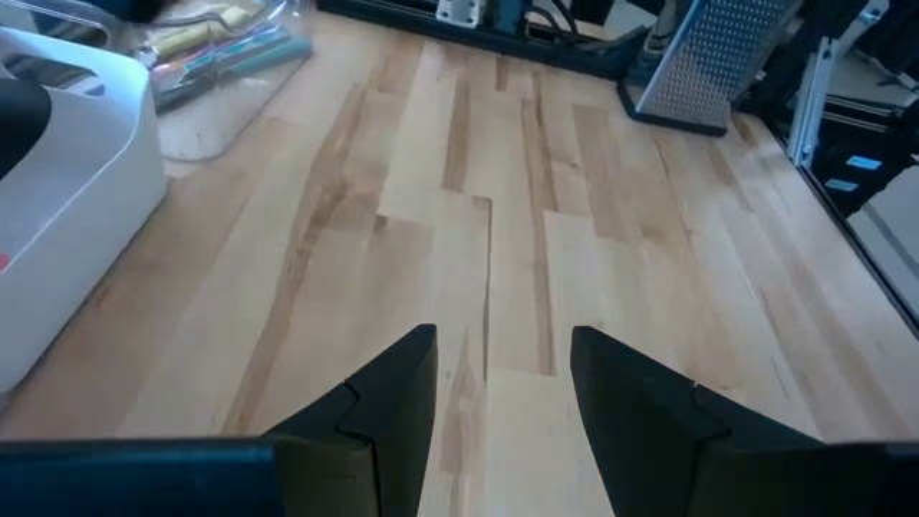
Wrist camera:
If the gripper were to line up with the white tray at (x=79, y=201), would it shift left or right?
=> left
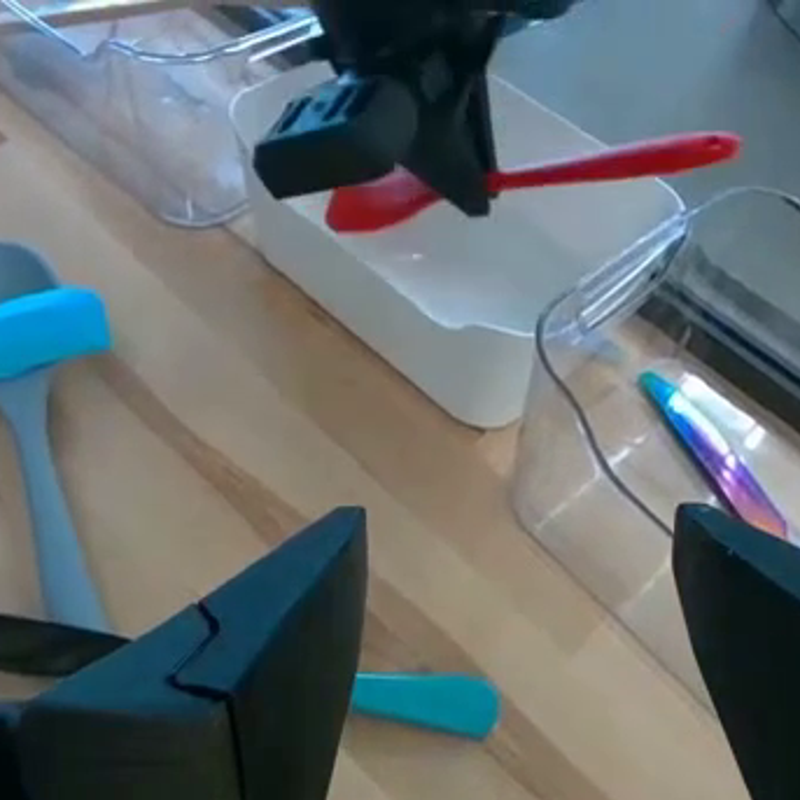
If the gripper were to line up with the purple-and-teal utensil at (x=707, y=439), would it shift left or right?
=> right
